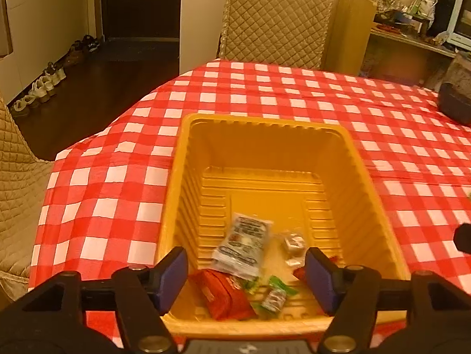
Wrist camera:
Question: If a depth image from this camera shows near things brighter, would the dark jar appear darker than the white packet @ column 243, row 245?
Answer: Yes.

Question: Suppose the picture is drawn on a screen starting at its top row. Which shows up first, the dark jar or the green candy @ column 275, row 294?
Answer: The dark jar.

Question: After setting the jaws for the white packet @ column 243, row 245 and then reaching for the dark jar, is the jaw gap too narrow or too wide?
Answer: Too narrow.

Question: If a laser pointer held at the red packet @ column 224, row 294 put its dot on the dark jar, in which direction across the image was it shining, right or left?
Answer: Right.

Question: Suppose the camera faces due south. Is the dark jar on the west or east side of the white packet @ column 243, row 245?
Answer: West.

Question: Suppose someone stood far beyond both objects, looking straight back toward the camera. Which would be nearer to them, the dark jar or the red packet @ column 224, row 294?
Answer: The dark jar.

